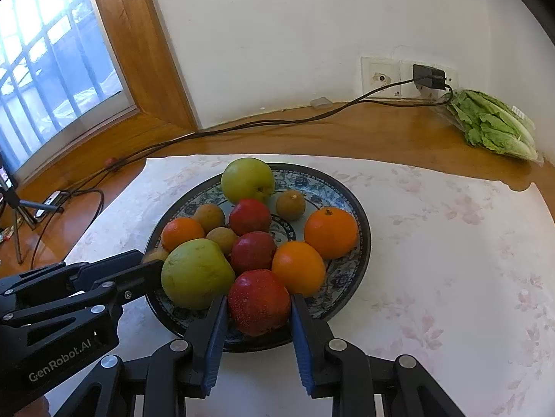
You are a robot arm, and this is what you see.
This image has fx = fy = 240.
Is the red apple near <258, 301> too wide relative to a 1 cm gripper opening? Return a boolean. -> True
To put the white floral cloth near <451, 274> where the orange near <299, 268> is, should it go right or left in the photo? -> Left.
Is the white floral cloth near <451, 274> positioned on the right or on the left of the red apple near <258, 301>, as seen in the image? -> Right.
